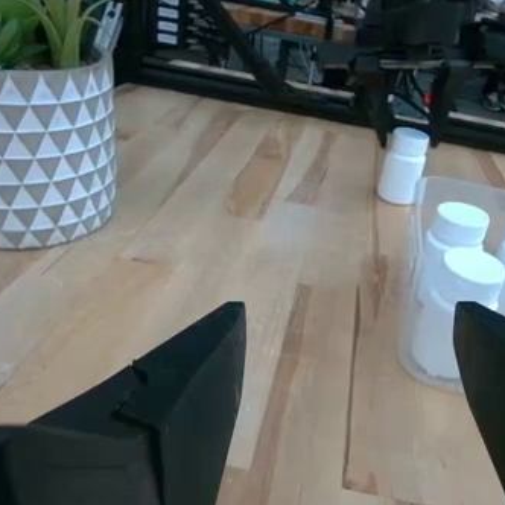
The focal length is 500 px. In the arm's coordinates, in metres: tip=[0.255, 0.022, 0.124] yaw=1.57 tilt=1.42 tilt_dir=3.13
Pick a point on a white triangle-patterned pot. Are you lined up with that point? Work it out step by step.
White triangle-patterned pot: pixel (8, 130)
Going straight down, the gripper lands: below the image
Gap right in the image ≈ -0.198 m
Gap up in the image ≈ 0.209 m
Image right, in the arm's axes = (cos(yaw), sin(yaw)) = (cos(1.57), sin(1.57)) = (0.001, 1.000)
Image up, in the arm's axes = (-sin(yaw), cos(yaw)) = (-1.000, 0.001)
Move = gap right × image right + gap up × image up = -0.198 × (0.001, 1.000) + 0.209 × (-1.000, 0.001) = (-0.209, -0.198) m
New position = tip + move = (0.255, 0.022) + (-0.209, -0.198) = (0.046, -0.176) m
Length of the move = √((-0.209)² + (-0.198)²) = 0.288 m
Lined up (within 0.02 m)? 0.288 ≥ 0.02, so no
